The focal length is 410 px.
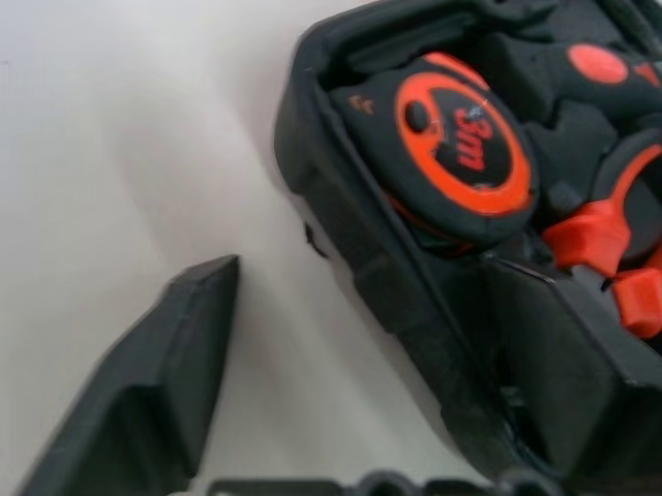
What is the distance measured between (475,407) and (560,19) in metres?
0.147

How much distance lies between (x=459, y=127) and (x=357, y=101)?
29 mm

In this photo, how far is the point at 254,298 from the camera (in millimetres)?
102

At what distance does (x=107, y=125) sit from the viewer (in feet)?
0.343

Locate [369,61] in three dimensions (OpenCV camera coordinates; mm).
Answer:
(11, -50, 110)

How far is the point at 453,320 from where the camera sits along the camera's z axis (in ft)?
0.292

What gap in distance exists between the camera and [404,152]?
0.318ft

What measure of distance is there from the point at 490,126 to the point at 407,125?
0.094 ft

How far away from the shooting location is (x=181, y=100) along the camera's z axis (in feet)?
0.371

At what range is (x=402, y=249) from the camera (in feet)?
0.293

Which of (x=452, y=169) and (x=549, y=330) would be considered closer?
(x=549, y=330)

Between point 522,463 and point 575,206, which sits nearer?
point 522,463

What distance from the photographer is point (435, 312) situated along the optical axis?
0.089 metres

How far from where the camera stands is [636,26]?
0.575ft

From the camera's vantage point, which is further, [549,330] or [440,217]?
[440,217]

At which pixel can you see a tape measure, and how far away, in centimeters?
[455,145], 10.5 centimeters

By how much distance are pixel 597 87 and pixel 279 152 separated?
0.115 metres

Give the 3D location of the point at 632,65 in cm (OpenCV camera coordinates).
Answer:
(11.3, -6.9, 15.1)
